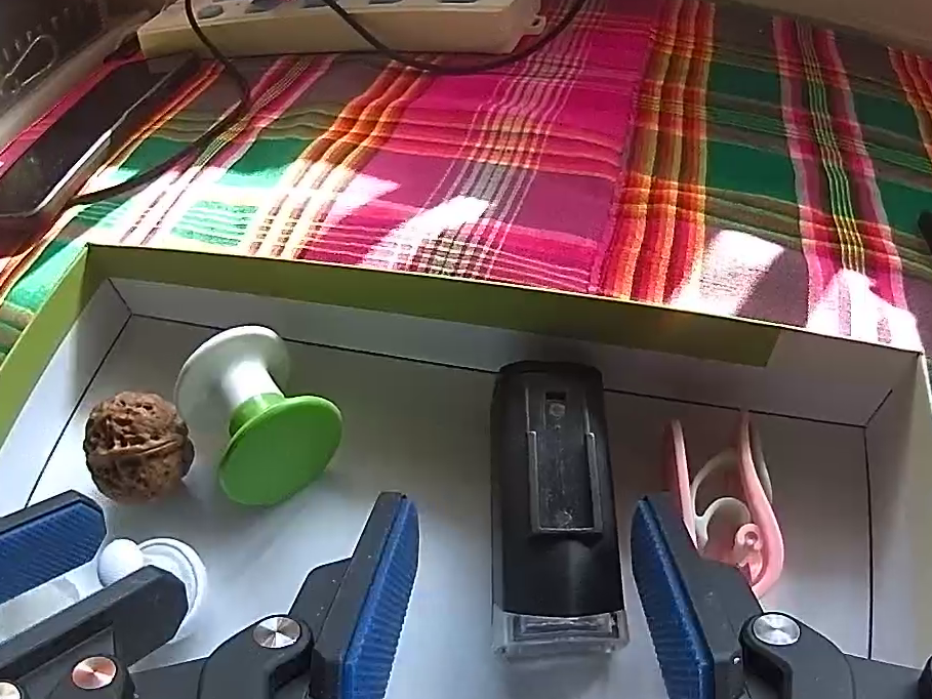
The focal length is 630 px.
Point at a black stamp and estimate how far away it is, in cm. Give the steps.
Position in the image: (552, 484)
Endpoints: (492, 510), (614, 504)
Apparent span = √((614 - 492)² + (510 - 504)²) = 122 px
Actual span ≈ 2.5 cm
Distance = focal length · actual span / apparent span = 630 · 2.5 / 122 = 12.9 cm
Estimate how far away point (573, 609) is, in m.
0.114
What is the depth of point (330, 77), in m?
0.287
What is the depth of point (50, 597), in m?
0.112
